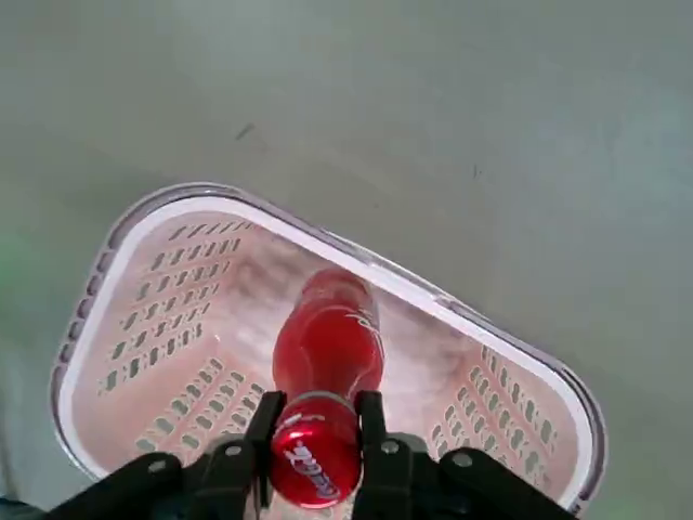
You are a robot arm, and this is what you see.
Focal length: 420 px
Prompt: How much distance separates the camera from the Coca-Cola bottle at (326, 347)? I need it in centimetres. Just the number.
Response: 16.6

Prompt: What's the range from the camera to the point at (663, 56)? I need it in centimetres. Just the number.
Response: 32.7

Prompt: What's the z-distance of the point at (155, 86) from the camera? I need it in centimetres. Just the number.
Response: 36.9

Prompt: How far off is the point at (297, 478) from whoever took this picture? I need it in centimetres. Just the number.
Response: 11.9

Prompt: Which has the lower depth value, the point at (37, 393) or the point at (350, 181)?
Response: point at (350, 181)

Prompt: How far away does the point at (577, 185) sit from the point where this was shot? I need it in centimetres. Just the number.
Response: 35.4

